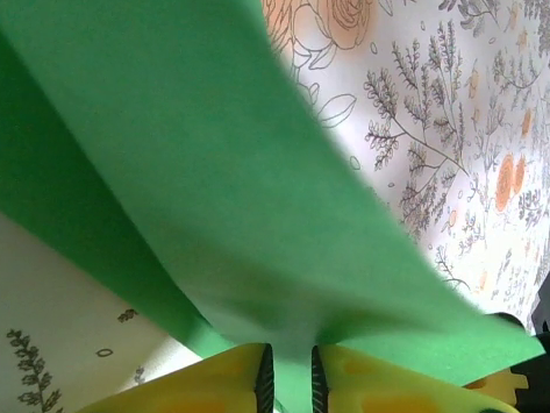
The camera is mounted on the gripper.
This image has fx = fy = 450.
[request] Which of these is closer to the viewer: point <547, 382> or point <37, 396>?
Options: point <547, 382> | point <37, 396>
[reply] point <37, 396>
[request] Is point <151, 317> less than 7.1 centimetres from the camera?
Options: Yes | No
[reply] No
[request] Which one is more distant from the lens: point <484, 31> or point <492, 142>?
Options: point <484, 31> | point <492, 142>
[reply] point <492, 142>
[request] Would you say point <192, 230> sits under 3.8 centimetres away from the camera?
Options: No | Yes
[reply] No
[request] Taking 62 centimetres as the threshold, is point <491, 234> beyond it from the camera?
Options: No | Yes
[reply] No
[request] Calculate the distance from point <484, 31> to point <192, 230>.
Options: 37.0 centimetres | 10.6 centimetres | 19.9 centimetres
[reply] 19.9 centimetres
